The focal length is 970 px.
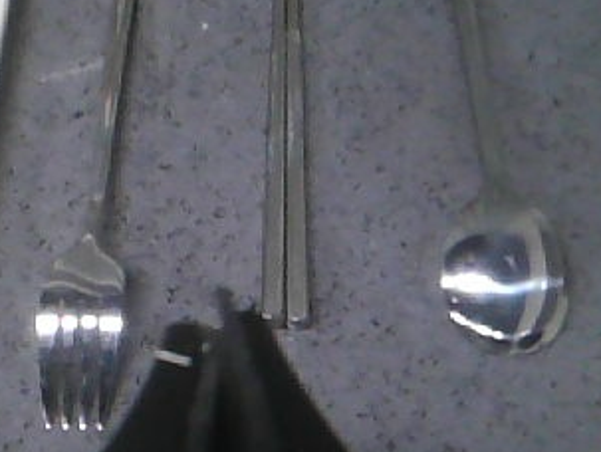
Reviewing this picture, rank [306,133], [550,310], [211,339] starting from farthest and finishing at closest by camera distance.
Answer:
[306,133], [550,310], [211,339]

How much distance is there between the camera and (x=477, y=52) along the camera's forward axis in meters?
0.343

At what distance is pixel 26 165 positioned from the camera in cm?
31.4

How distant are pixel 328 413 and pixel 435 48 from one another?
5.48 inches

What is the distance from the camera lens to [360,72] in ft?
1.117

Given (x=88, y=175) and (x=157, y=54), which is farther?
(x=157, y=54)

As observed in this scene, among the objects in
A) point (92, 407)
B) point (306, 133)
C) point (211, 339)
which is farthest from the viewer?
point (306, 133)

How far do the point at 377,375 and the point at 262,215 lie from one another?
6.1 cm

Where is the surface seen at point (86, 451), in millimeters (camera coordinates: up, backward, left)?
(-61, -269, 58)

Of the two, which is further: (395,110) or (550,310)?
(395,110)

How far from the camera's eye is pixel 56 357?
281 millimetres

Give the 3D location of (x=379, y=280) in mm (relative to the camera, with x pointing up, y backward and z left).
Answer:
(-16, -300, -23)

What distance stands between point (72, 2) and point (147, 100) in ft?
0.180

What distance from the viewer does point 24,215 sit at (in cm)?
30.4

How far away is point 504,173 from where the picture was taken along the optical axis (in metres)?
0.322

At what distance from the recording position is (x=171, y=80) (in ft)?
1.097

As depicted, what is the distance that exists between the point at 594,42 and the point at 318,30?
3.78 inches

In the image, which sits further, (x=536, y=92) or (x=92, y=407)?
(x=536, y=92)

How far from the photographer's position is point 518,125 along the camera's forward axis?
1.089 ft

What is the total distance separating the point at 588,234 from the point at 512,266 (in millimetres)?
27

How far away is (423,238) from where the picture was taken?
12.13 inches

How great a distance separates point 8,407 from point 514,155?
0.577 feet

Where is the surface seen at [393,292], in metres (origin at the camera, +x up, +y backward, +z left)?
(-0.019, -0.299, -0.027)
